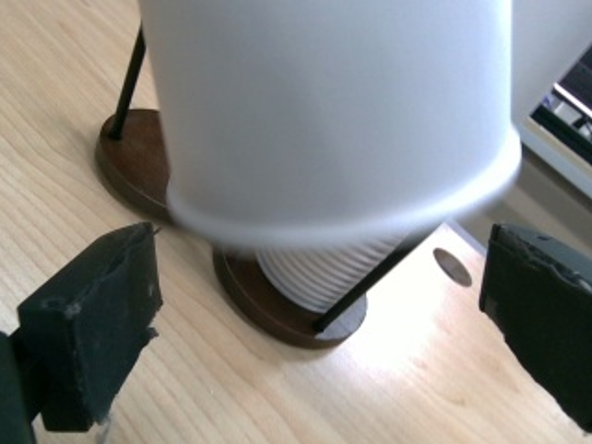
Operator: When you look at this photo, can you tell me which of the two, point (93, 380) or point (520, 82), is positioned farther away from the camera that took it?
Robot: Point (520, 82).
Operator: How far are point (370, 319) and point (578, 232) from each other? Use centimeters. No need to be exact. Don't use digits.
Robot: One hundred forty-two centimetres.
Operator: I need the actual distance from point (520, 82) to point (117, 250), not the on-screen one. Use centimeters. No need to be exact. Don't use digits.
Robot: Sixteen centimetres.
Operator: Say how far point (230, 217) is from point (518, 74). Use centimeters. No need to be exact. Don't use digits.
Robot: Fifteen centimetres.
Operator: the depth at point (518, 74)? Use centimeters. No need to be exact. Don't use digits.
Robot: Fifteen centimetres.
